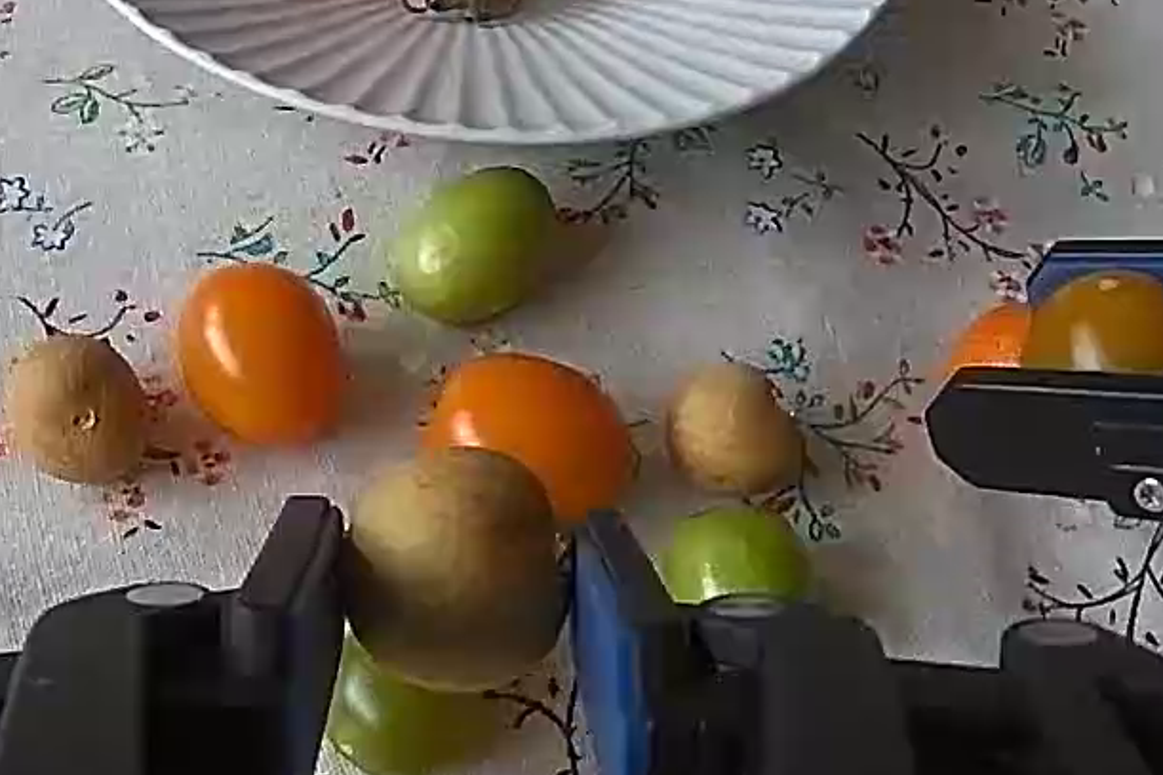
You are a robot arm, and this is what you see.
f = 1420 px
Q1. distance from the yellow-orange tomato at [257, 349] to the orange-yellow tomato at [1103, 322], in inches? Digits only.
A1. 5.6

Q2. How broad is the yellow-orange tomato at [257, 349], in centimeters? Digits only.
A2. 3.0

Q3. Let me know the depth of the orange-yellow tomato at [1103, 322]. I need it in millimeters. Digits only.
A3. 179

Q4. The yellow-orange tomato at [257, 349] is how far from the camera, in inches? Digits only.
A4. 9.9

